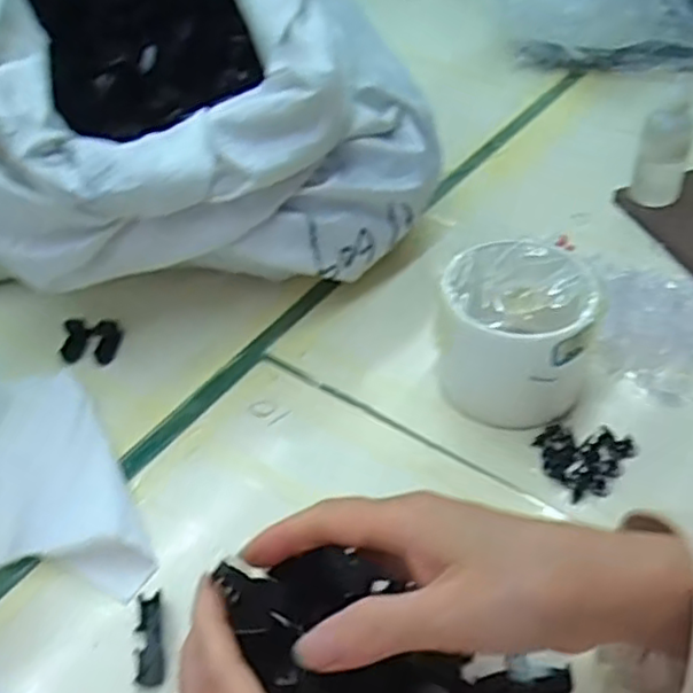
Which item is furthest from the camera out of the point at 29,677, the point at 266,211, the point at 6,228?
the point at 266,211

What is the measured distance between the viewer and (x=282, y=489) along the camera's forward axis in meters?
0.407

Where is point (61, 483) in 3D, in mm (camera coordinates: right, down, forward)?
(-154, 74, 412)

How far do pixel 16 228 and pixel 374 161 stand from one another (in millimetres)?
217

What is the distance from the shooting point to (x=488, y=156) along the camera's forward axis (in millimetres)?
636

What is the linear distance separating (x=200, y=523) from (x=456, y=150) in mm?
575

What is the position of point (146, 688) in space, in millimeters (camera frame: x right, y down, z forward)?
(-88, 150, 334)

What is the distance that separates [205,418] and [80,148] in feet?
0.541

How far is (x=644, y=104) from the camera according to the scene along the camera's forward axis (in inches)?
26.81

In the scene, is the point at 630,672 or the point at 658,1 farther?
the point at 658,1

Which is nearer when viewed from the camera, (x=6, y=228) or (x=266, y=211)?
(x=6, y=228)

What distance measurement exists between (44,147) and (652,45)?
0.579 meters

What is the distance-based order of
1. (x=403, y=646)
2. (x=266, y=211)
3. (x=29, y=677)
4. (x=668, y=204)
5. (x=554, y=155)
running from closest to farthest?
(x=403, y=646), (x=29, y=677), (x=266, y=211), (x=668, y=204), (x=554, y=155)

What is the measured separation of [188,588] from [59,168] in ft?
0.732

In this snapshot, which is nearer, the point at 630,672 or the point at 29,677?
the point at 630,672

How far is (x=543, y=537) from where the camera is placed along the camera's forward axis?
0.868 feet

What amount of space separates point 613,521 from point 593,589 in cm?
13.8

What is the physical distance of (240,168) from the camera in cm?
41.4

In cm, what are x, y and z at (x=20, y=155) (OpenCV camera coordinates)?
(-16.6, -9.7, 38.7)

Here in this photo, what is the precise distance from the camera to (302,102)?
420mm

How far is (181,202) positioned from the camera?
0.423m

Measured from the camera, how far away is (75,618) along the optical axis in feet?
1.176

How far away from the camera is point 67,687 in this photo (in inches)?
13.26
